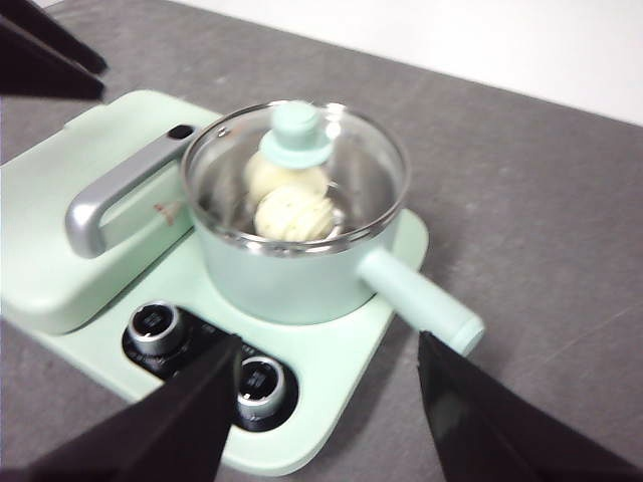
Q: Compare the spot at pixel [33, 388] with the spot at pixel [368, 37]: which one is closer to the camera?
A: spot at pixel [33, 388]
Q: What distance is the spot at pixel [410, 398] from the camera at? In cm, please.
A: 35.4
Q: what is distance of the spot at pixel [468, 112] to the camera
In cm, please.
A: 63.6
